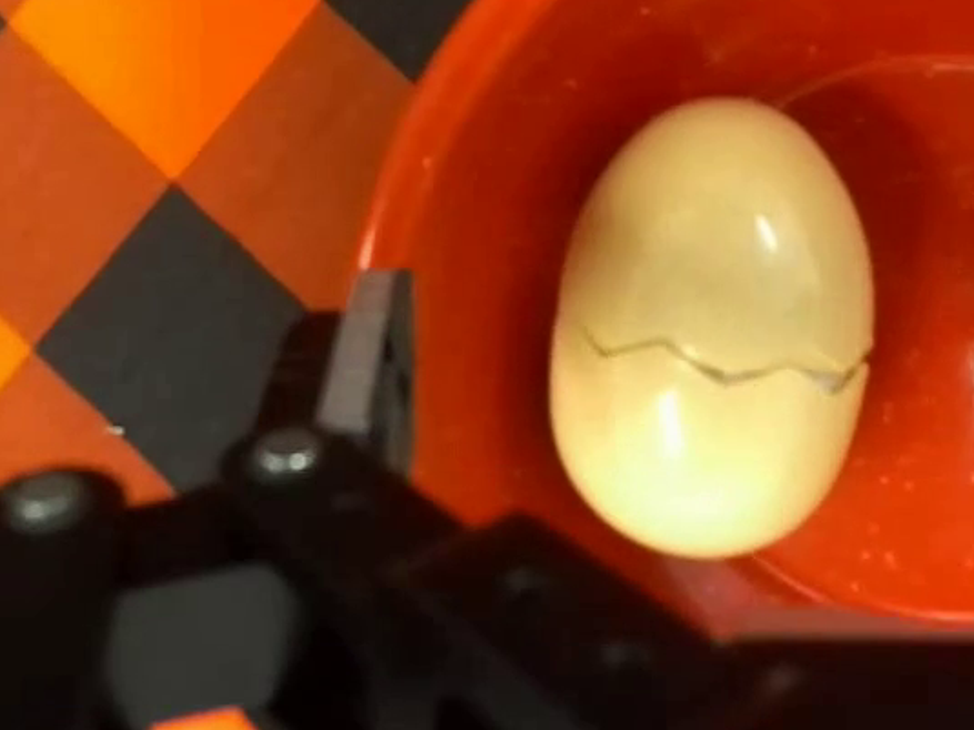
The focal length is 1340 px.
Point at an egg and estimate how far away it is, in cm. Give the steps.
Location: (718, 290)
Edge pixels: (681, 556), (746, 100)
Size in the image = √((746 - 681)² + (556 - 100)²) = 461 px
Real size ≈ 6.1 cm
Distance = focal length × real size / size in the image = 1340 × 6.1 / 461 = 17.7 cm
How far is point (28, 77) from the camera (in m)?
0.23
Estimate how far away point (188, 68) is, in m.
0.22
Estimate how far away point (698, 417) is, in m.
0.17
